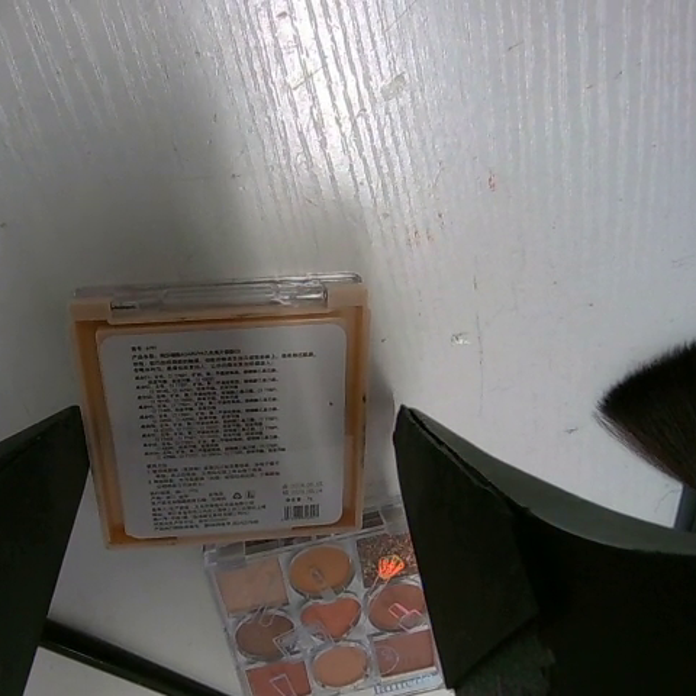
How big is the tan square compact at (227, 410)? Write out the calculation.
Actual size ≈ 6.9 cm
Opposite edges: (86, 419), (364, 403)
Apparent size = √((364 − 86)² + (419 − 403)²) = 278 px
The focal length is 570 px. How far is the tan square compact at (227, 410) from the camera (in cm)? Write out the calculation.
Distance from the camera = focal length × actual size ÷ apparent size = 570 × 6.9 ÷ 278 = 14.1 cm
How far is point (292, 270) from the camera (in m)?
0.140
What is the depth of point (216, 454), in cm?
14.5
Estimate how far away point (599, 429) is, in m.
0.165
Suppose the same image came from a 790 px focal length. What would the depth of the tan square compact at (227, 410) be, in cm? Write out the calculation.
Distance from the camera = focal length × actual size ÷ apparent size = 790 × 6.9 ÷ 278 = 19.6 cm
